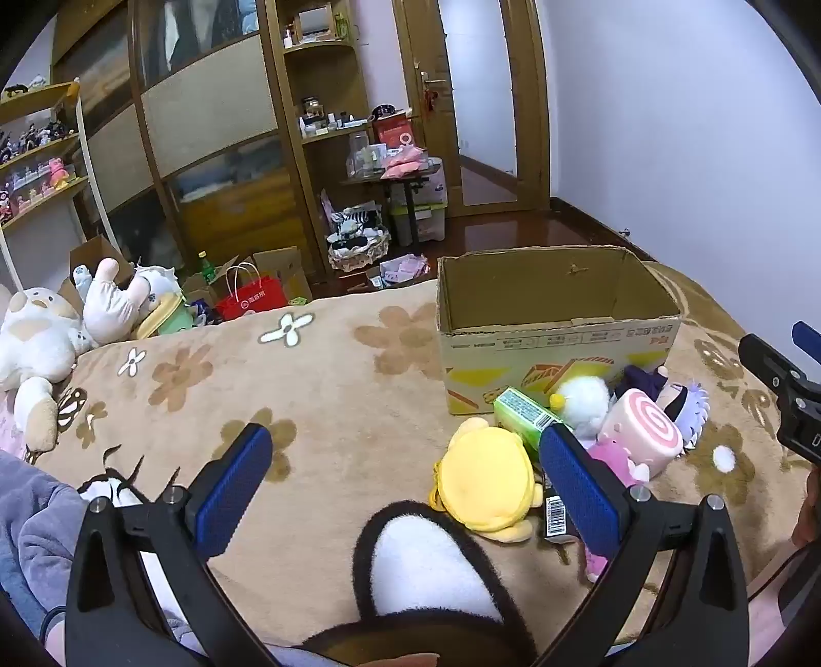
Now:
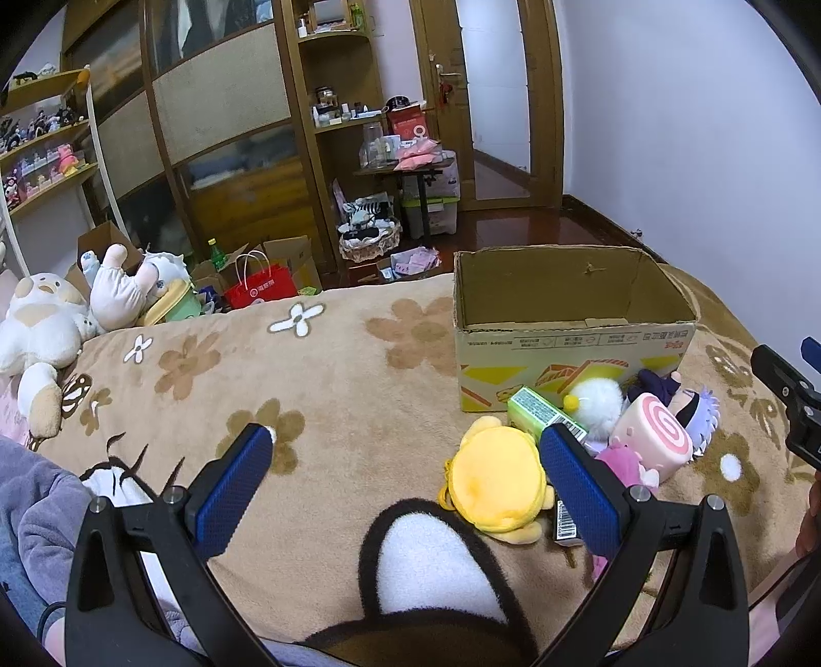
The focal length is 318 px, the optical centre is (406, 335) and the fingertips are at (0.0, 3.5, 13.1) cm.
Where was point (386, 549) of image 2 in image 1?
[379, 551]
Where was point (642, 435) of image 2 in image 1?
[630, 431]
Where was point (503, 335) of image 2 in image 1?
[486, 337]
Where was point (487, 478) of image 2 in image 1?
[475, 478]
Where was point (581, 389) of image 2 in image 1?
[566, 387]
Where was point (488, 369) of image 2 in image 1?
[473, 371]
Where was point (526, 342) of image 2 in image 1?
[509, 343]
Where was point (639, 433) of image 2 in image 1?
[627, 428]
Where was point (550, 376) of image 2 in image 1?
[535, 376]
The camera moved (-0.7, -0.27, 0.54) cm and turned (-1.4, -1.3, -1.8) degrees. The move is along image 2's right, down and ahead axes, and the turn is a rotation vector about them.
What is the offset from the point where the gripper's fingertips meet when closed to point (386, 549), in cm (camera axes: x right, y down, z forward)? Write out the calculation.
Same point in image 1: (379, 551)
Lens distortion: too large to triangulate
Depth ≈ 21.8 cm
Right of the camera ≈ -1.7 cm
Down from the camera ≈ 17.7 cm
From the fingertips = (right, down, depth) − fingertips = (-1.7, 17.7, 21.8) − (0.0, 3.5, 13.1) = (-1.7, 14.2, 8.7) cm
Between the fingers? no
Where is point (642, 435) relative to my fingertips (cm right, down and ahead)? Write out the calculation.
Same point in image 1: (630, 431)
Lens distortion: too large to triangulate
Depth ≈ 19.7 cm
Right of the camera ≈ 19.4 cm
Down from the camera ≈ 8.3 cm
From the fingertips = (right, down, depth) − fingertips = (19.4, 8.3, 19.7) − (0.0, 3.5, 13.1) = (19.4, 4.8, 6.6) cm
Between the fingers? no
